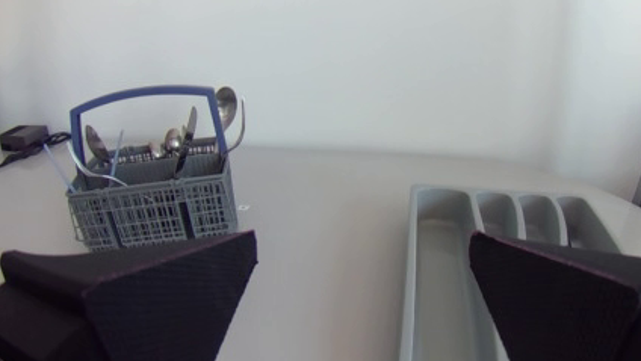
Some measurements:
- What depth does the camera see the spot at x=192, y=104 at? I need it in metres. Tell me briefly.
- Depth: 0.805 m.
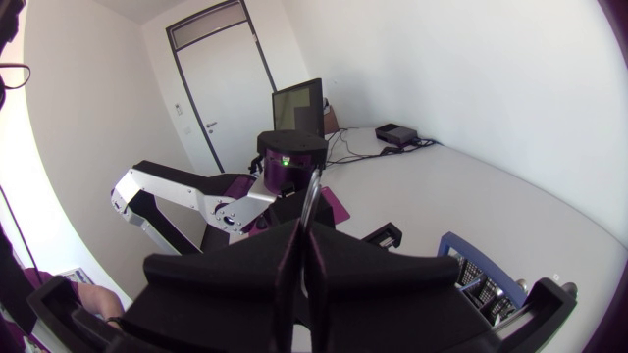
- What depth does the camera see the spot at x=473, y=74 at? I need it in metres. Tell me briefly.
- Depth: 0.567 m.
